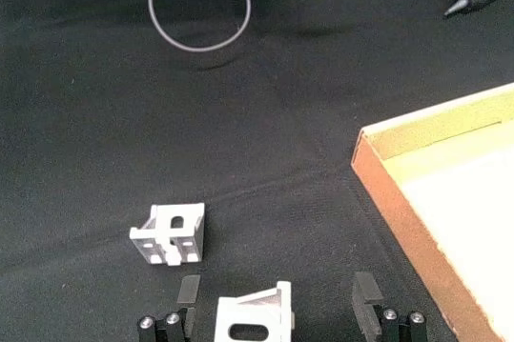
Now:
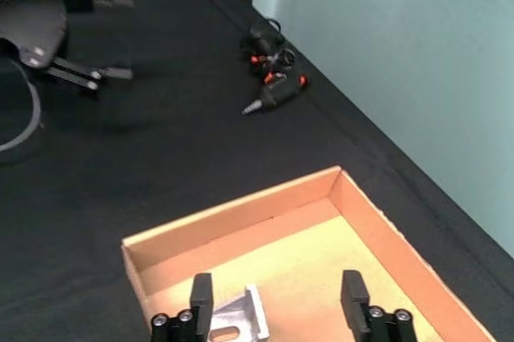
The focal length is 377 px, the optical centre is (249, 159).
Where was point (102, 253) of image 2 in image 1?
[323, 149]
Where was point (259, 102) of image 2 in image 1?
[465, 0]
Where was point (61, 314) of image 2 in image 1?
[296, 201]
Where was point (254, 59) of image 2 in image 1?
out of view
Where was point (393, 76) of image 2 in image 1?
out of view
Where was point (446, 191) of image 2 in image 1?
out of view
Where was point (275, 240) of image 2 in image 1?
[508, 145]
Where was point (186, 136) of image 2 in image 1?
[384, 40]
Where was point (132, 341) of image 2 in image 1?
[370, 231]
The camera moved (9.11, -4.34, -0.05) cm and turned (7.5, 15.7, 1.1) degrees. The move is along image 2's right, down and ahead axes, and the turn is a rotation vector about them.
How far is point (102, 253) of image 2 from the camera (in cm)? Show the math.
Match in image 1: (323, 149)
Lens distortion: small
Without the rotation = (323, 149) rotated by (-7.5, -15.7, -1.1) degrees = (219, 198)
Parallax in x = 219 - 102 = 117 px
Pixels from centre = 219 - 249 = -30 px
Depth = (focal length * move right - pixels from centre * move ahead) / parallax = (377 * 9.11 - (-30) * (-0.05)) / 117 = (3434.47 - 1.5) / 117 = 3432.97 / 117 = 29.3 cm
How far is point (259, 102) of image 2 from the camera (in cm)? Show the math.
Match in image 1: (465, 0)
Lens distortion: small
Without the rotation = (465, 0) rotated by (-7.5, -15.7, -1.1) degrees = (336, 66)
Parallax in x = 336 - 259 = 77 px
Pixels from centre = 336 - 249 = 87 px
Depth = (focal length * move right - pixels from centre * move ahead) / parallax = (377 * 9.11 - 87 * (-0.05)) / 77 = (3434.47 - (-4.35)) / 77 = 3438.82 / 77 = 44.7 cm
